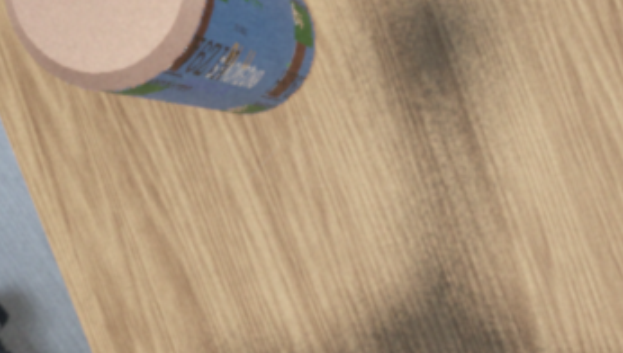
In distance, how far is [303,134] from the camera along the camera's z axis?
36.4 centimetres

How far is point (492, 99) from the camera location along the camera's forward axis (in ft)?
1.14

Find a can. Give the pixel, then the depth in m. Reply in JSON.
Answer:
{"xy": [152, 0], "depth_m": 0.234}

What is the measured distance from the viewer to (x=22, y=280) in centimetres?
39.1

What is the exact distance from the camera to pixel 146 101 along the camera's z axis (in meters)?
0.38

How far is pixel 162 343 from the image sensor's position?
0.38 meters

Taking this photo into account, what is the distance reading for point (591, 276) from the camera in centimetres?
34.2
